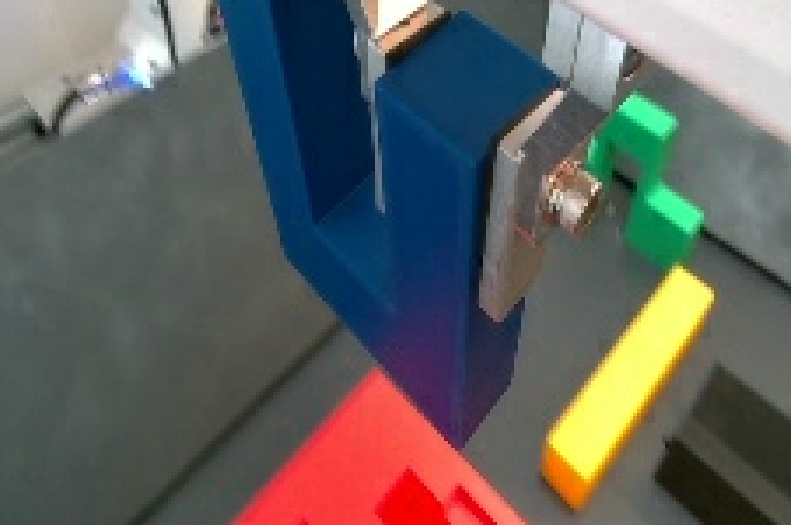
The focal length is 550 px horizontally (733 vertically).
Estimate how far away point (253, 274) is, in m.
0.463
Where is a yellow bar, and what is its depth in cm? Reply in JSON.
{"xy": [600, 421], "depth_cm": 41.8}
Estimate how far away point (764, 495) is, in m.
0.421
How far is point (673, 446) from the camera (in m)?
0.403
